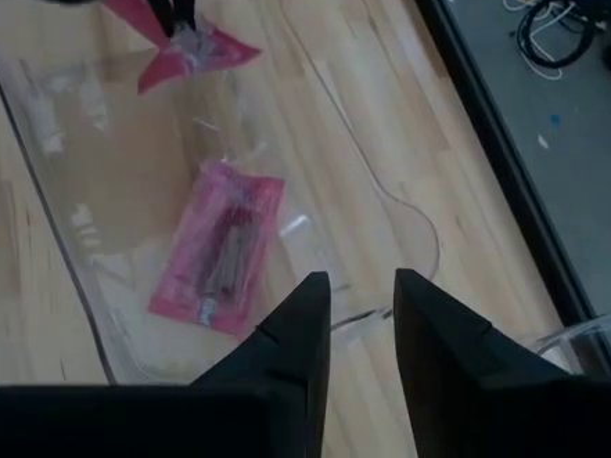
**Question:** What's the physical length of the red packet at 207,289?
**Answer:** About 10.9cm.

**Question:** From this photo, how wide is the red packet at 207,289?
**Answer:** Best guess: 6.1cm.

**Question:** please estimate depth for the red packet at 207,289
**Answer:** Around 29.2cm.

